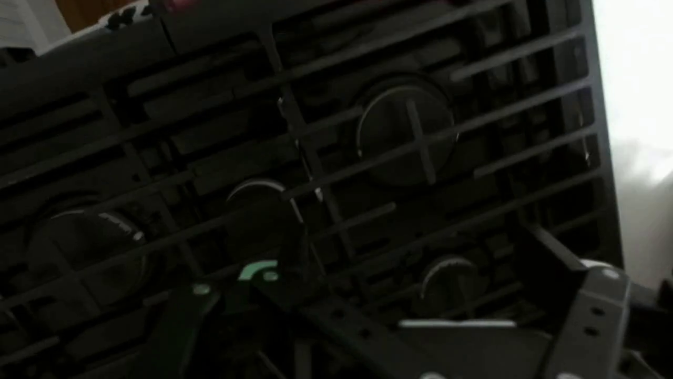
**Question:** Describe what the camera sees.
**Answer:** The view looks down on a dark gas stovetop with long metal bars over several round burners. Black mechanical parts, likely the gripper's, show along the bottom edge. A bright white surface is visible on the right side.

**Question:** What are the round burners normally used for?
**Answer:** They heat pots and pans for cooking food.

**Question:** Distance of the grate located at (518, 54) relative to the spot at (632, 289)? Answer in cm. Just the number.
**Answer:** 30.8

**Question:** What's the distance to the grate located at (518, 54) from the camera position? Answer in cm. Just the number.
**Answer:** 36.3

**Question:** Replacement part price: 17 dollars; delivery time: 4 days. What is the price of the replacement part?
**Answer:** 17 dollars

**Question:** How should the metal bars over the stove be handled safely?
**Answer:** Make sure they have cooled down before touching them, then lift them with a firm grip.

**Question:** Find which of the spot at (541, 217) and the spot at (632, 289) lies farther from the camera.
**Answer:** spot at (541, 217)

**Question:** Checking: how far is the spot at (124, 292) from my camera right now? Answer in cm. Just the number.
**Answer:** 39.9

